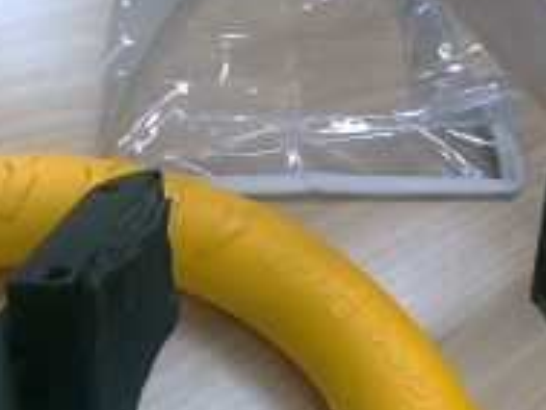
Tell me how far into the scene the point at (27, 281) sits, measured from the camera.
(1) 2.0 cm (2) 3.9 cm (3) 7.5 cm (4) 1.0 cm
(3)
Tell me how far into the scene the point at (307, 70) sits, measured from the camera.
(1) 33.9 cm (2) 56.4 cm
(1)
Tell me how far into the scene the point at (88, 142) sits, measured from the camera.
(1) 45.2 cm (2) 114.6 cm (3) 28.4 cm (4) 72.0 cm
(3)
